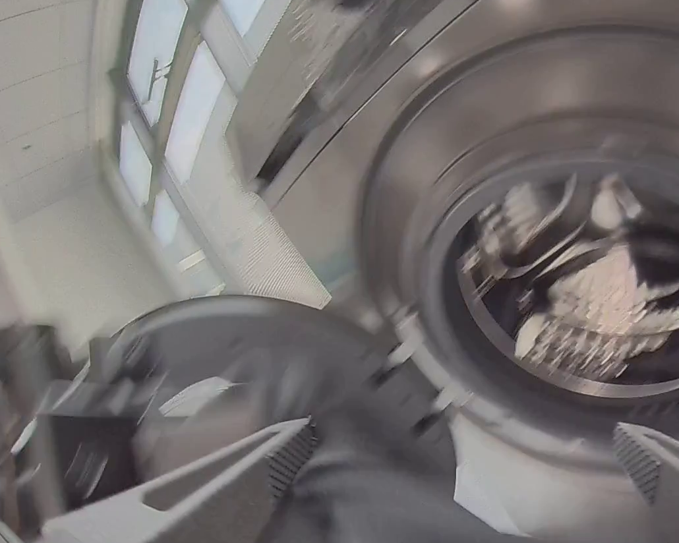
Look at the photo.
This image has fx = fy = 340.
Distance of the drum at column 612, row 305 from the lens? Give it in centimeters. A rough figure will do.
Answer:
45
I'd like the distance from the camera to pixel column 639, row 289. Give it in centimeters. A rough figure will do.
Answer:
41
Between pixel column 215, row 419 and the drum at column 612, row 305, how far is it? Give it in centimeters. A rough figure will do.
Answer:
59
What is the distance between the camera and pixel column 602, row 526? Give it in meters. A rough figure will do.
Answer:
0.32
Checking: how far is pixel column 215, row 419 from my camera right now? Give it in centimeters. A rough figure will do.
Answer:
33
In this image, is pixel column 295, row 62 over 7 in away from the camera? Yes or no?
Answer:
Yes.
